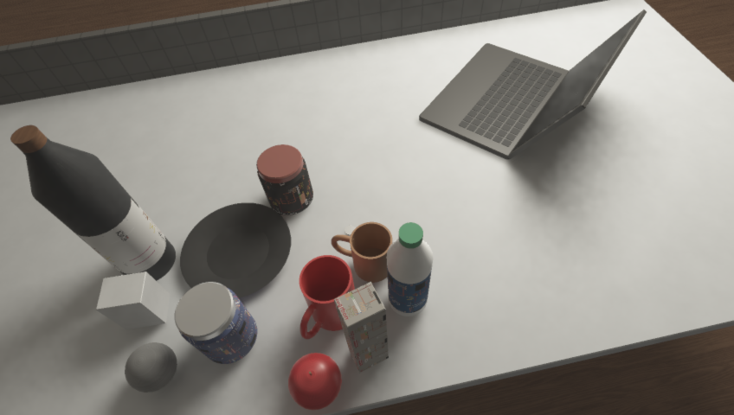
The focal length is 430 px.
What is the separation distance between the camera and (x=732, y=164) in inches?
31.38

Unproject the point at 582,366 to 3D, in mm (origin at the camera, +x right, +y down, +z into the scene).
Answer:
(608, 449, 1214)

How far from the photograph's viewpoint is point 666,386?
3.846 ft

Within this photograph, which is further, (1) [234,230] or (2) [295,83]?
(2) [295,83]

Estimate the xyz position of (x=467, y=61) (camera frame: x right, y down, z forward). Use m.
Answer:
(0.238, -0.345, 1.016)

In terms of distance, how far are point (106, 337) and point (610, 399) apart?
1.214 m

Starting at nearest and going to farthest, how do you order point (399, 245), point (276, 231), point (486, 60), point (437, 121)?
1. point (399, 245)
2. point (276, 231)
3. point (437, 121)
4. point (486, 60)

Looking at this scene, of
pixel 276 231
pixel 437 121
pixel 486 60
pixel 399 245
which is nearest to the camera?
pixel 399 245

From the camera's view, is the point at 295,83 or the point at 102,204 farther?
the point at 295,83

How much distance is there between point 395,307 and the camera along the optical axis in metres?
0.657

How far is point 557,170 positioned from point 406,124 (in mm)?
312

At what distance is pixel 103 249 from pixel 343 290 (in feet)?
1.182

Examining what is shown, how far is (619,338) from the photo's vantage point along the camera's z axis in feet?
2.061

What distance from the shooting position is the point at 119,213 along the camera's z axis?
1.978 feet

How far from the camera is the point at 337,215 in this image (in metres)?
0.783

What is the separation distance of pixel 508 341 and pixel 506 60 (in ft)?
2.155

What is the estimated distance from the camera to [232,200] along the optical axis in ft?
2.684

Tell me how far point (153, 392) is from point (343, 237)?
35.4 cm

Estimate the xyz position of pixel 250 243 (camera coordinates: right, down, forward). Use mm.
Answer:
(-205, 63, 755)

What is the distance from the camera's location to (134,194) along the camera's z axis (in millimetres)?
841

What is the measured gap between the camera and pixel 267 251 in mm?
744

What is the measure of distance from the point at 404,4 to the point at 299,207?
58.4 cm

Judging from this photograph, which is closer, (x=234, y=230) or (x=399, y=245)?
(x=399, y=245)
